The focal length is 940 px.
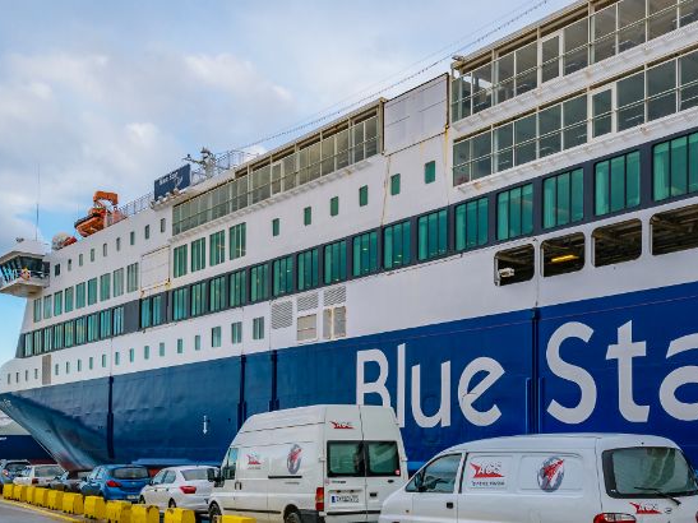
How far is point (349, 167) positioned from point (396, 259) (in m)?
4.50

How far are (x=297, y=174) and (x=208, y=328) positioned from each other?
27.9 ft

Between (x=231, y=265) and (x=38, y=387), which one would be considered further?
(x=38, y=387)

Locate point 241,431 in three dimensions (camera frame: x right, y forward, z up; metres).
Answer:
(-2.33, 20.34, -3.70)

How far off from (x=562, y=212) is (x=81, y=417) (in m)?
33.6

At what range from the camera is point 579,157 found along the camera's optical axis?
80.9 ft

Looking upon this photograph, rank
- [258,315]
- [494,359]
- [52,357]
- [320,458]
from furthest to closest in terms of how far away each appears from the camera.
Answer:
[52,357], [258,315], [494,359], [320,458]

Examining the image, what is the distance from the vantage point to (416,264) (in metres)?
29.5

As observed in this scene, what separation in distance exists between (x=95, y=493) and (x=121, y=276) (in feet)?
70.8

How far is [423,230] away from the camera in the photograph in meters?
29.6

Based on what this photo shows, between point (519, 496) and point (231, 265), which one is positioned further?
point (231, 265)

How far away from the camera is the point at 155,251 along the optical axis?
4623cm

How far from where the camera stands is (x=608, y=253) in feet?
79.3

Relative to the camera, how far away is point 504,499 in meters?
12.0

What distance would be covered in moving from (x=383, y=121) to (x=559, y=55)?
25.7 ft

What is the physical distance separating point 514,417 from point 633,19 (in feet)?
36.3

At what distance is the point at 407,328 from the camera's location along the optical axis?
95.5 feet

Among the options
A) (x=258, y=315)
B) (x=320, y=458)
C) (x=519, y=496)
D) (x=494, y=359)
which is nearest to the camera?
(x=519, y=496)

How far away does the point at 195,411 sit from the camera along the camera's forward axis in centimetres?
3977

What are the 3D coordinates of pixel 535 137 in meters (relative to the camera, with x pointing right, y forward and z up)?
(5.25, 26.39, 3.51)

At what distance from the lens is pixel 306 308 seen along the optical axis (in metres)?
34.6

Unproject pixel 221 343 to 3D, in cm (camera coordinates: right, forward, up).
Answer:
(-537, 3936, -346)

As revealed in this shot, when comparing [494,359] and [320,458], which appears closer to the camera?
[320,458]
